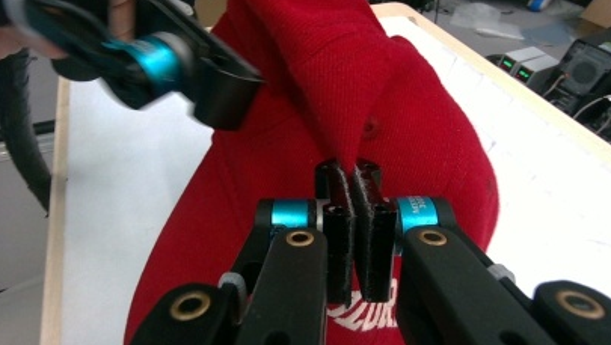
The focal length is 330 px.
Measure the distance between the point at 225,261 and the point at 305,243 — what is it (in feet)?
0.238

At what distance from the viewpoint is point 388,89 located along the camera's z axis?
12.9cm

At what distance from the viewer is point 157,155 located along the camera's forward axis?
0.321m

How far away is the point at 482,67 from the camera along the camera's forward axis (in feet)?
1.624

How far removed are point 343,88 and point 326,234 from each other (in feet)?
0.146

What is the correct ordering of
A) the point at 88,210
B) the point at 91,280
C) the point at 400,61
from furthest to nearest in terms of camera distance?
the point at 88,210 → the point at 91,280 → the point at 400,61

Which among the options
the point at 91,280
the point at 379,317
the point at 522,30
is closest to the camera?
the point at 379,317

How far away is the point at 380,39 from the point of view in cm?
12.6

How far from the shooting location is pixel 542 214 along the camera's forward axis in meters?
0.305

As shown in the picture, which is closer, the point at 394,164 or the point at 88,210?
the point at 394,164

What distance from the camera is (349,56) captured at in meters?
0.099

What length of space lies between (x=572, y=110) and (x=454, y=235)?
1.669 m

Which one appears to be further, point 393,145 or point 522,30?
point 522,30

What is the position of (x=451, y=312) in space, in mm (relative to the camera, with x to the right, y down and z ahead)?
(23, 22, 50)

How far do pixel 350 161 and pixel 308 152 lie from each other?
0.074 ft

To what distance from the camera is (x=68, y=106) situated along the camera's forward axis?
0.364 meters

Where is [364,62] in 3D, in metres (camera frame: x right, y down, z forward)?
(0.018, -0.034, 0.100)

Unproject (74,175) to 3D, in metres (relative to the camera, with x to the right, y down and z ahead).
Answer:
(-0.211, 0.003, 0.301)

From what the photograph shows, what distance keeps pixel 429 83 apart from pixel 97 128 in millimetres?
338

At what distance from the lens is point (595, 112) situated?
1343mm

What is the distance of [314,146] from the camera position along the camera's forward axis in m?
0.116

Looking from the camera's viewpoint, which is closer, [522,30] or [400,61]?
[400,61]

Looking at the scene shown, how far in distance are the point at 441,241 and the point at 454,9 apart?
272.3cm
